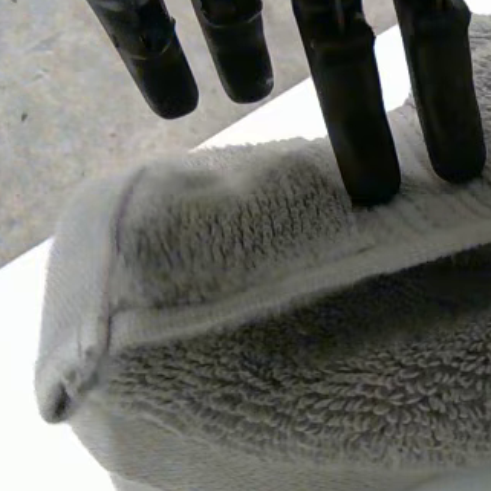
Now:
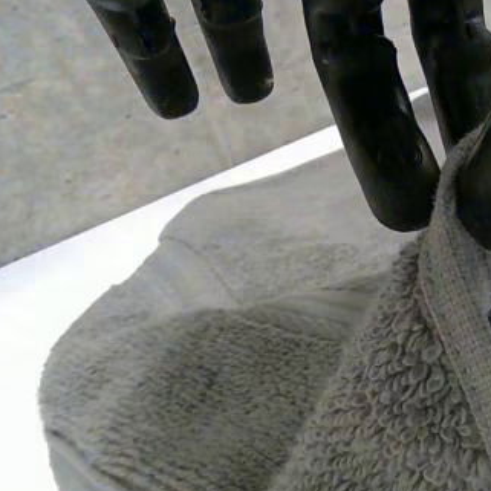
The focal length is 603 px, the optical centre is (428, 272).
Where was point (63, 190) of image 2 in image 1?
[110, 144]
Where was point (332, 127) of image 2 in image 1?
hidden
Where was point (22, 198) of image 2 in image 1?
[72, 156]
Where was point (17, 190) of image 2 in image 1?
[67, 149]
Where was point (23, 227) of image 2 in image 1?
[79, 185]
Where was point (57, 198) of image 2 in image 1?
[105, 152]
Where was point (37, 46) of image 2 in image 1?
out of view
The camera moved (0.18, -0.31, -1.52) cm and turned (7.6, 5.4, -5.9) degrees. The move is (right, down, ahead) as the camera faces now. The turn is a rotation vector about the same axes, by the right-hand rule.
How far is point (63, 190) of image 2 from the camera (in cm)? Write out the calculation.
In image 1: (110, 144)
Lens distortion: small
Without the rotation = (110, 144) rotated by (-7.6, -5.4, 5.9) degrees = (54, 185)
Parallax in x = 54 - 63 = -9 px, too small to triangulate
Depth by eye ≈ 58.1 cm
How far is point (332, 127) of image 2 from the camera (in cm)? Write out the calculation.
In image 1: hidden, so can't triangulate
Depth by eye ≈ 74.0 cm
